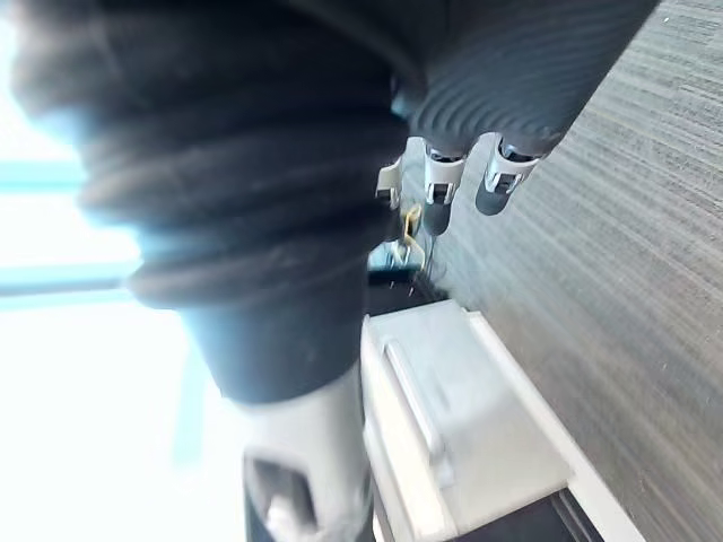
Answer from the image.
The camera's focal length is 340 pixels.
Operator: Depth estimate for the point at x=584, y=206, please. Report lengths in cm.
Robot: ~69 cm.
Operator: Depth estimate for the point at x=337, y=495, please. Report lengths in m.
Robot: ~0.07 m.
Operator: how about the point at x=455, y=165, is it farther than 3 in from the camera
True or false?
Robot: True.
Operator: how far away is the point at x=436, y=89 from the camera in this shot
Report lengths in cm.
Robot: ~8 cm.
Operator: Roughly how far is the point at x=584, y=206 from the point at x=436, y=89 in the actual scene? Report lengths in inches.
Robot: ~30 in.
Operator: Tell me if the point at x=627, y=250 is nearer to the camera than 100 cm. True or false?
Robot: True.
